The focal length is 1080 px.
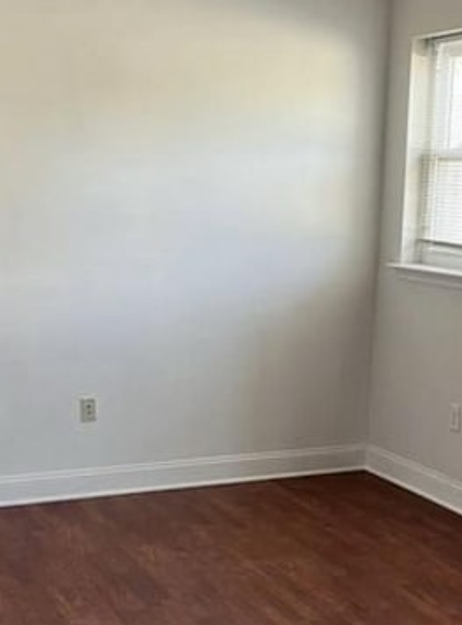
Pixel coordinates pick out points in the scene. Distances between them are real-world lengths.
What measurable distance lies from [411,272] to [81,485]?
1.84 m

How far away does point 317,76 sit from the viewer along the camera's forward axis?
5.21 metres

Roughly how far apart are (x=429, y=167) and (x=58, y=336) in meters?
1.91

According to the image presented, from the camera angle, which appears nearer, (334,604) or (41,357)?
(334,604)

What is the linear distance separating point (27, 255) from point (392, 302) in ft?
5.86

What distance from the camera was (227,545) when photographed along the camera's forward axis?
4.35 metres

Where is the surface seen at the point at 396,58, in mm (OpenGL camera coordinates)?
(776, 1181, -5289)

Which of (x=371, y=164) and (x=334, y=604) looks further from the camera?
(x=371, y=164)

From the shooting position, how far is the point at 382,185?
5423 millimetres

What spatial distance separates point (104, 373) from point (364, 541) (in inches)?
55.7

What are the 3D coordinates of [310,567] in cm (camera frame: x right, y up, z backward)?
(31, -99, -411)

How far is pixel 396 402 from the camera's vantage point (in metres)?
5.32

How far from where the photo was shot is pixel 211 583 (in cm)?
391

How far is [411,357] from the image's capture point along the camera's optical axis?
519cm

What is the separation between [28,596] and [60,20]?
2.42 meters

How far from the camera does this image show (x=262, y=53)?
5.09m

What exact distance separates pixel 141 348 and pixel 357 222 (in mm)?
1259

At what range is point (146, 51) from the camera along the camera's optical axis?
488cm

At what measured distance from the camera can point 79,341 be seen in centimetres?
489

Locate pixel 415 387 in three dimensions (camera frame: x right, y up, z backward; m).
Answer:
(0.88, -0.36, -5.17)
